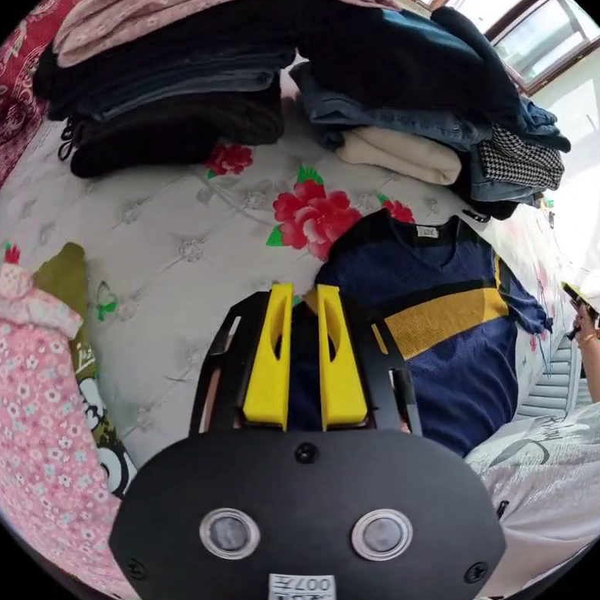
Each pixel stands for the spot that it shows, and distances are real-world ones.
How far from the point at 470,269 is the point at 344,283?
40.1 centimetres

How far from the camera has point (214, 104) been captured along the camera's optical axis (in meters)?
0.263

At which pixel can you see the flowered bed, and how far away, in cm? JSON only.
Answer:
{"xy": [171, 248], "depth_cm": 31.4}

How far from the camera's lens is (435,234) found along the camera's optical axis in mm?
460

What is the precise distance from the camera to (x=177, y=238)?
1.045 feet

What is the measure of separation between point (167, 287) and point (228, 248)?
11.8cm

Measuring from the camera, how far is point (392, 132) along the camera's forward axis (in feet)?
1.067

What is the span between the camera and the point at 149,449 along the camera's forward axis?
0.254 metres

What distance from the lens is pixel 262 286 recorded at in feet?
1.125

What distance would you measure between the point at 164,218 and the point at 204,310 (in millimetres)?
179

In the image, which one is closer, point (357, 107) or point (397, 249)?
point (357, 107)

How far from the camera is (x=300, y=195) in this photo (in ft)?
1.267

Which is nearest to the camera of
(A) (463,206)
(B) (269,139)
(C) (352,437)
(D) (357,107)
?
(C) (352,437)

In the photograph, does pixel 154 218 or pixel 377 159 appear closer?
pixel 154 218

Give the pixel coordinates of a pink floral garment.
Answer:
[11, 402]

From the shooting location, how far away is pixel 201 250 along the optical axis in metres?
0.327

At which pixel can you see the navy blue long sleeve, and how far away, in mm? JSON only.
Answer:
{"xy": [447, 341], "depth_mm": 409}

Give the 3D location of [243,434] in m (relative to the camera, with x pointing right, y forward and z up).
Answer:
(-0.016, 0.053, -0.038)

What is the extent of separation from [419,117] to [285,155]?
28.3cm

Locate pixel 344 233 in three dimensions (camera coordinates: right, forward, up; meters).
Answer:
(0.085, 0.395, 0.128)
